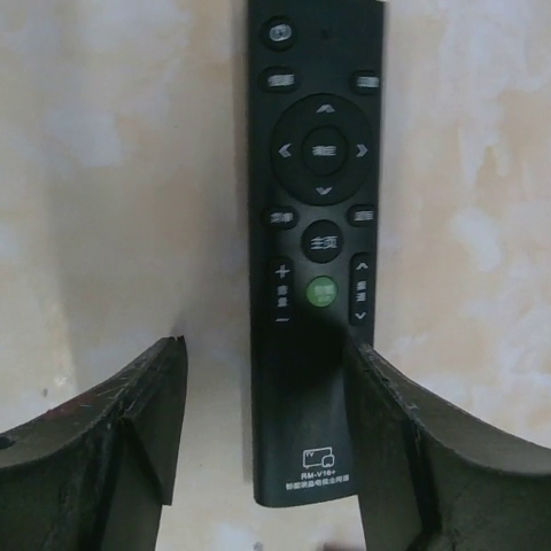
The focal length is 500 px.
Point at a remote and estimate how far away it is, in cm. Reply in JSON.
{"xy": [312, 37], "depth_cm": 13.4}
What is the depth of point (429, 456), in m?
0.07
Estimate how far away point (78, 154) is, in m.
0.14
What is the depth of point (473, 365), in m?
0.18
